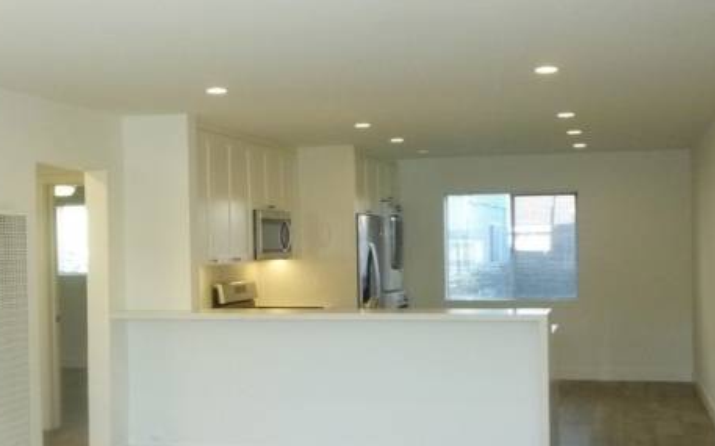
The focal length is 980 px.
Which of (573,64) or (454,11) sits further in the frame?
(573,64)

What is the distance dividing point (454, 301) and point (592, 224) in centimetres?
157

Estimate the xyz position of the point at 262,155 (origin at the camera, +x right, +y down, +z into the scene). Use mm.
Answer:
(-767, -537, 7820)

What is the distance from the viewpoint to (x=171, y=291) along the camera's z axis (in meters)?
6.29

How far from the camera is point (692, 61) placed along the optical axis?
501 centimetres

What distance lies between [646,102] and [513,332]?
1751 millimetres

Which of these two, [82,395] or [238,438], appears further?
[82,395]

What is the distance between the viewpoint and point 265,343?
626cm

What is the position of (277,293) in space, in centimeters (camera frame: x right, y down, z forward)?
(-70, 62, 854)

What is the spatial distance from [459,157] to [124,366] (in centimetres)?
481

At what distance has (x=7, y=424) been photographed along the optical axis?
4.77 meters

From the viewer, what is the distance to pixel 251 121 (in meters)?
6.68

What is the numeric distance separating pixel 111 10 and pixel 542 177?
706 centimetres

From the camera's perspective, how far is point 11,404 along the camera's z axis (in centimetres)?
482

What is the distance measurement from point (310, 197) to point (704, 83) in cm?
382

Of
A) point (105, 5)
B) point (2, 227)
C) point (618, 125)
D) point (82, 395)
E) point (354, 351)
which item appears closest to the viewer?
point (105, 5)

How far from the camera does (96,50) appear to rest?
4.23m

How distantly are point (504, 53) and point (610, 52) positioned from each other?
1.63ft

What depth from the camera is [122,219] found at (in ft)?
20.8

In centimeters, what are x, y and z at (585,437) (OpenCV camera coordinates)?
(161, 152, 703)

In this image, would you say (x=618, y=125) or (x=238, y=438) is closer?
(x=238, y=438)

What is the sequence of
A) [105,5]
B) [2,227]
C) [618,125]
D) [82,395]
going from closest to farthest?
[105,5] < [2,227] < [618,125] < [82,395]

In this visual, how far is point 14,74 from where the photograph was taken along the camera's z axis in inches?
185
